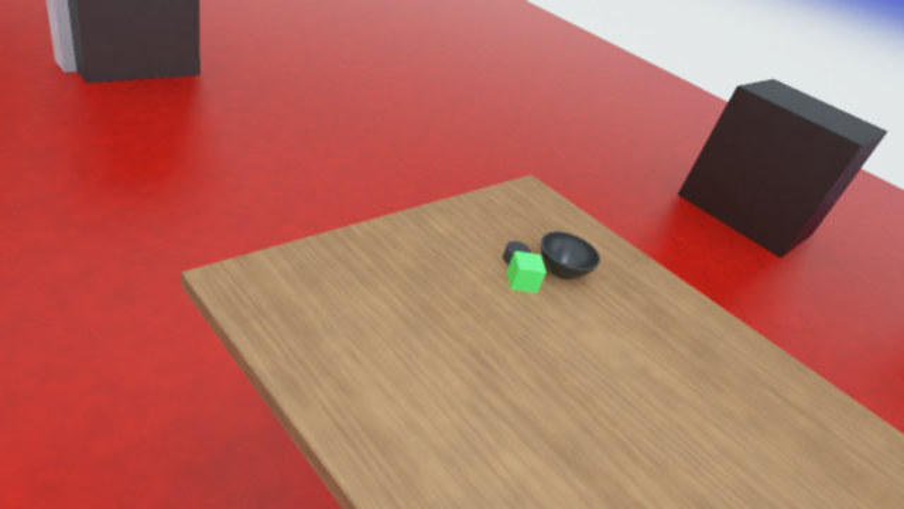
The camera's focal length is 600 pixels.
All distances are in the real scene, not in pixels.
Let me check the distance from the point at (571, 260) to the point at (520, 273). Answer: 15 centimetres
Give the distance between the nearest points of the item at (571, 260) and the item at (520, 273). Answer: 1 centimetre
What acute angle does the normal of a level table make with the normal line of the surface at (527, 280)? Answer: 90 deg
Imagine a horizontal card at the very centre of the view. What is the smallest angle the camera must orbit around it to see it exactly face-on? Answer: 55 deg
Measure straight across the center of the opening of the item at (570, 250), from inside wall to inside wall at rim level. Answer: 10 centimetres
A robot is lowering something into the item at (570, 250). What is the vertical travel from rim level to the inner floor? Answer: 4 centimetres
